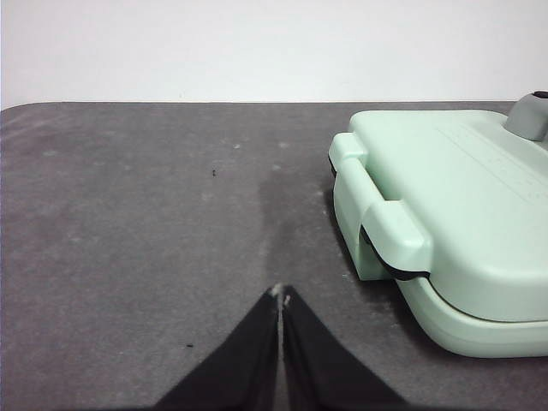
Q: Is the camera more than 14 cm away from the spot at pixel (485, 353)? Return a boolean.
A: true
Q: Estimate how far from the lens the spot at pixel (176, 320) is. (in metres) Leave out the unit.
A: 0.269
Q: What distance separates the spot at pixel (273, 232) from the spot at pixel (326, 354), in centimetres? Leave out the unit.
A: 28.0
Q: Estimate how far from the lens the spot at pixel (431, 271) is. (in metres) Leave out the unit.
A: 0.225
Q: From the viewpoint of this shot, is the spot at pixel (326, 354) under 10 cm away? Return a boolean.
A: true
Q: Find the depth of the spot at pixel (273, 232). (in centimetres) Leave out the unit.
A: 35.9
